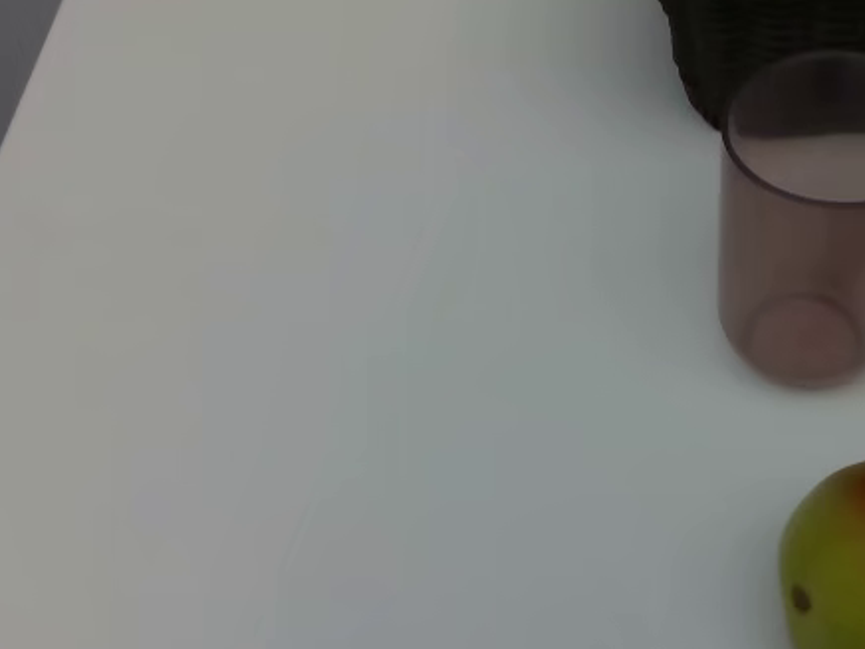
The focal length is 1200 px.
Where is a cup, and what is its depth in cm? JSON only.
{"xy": [842, 139], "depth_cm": 38.9}
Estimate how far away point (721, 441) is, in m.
0.420
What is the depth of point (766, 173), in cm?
38.7
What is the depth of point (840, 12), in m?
0.443
